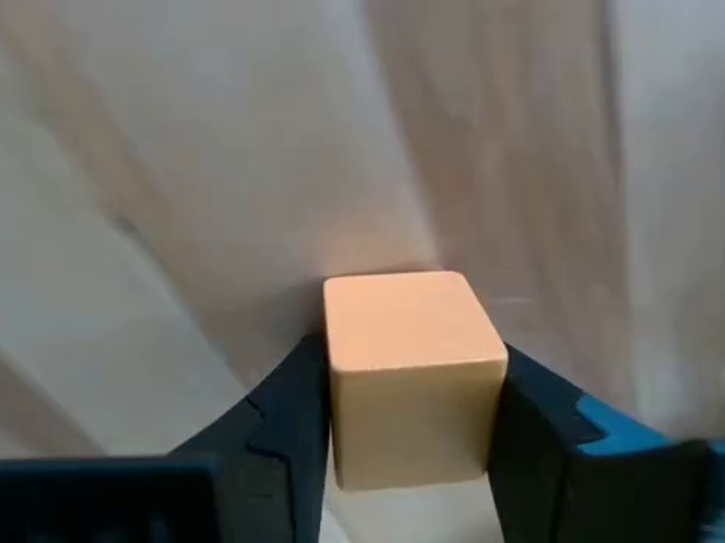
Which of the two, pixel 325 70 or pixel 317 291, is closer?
pixel 325 70

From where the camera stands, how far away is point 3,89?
0.074 metres

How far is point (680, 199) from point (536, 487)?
82 millimetres

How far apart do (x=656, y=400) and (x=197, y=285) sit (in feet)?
0.458

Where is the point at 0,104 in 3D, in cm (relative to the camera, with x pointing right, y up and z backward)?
(-5.6, 2.6, -7.5)

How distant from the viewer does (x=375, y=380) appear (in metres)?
0.080

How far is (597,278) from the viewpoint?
0.396 ft

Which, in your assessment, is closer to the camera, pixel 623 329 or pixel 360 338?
pixel 360 338

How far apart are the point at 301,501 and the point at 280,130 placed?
0.061 meters

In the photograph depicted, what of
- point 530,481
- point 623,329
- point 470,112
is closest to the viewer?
point 530,481

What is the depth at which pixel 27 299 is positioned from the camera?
9.0cm

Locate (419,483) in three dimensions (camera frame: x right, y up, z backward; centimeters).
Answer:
(1.1, -4.0, -9.2)

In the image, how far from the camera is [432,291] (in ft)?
0.322

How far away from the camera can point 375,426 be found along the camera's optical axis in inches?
3.31

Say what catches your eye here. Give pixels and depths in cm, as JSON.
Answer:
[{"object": "orange block", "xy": [413, 370], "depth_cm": 8.0}]

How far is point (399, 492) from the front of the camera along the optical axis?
144mm

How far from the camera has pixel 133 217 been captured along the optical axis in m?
0.088

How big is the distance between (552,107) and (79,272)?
96 mm
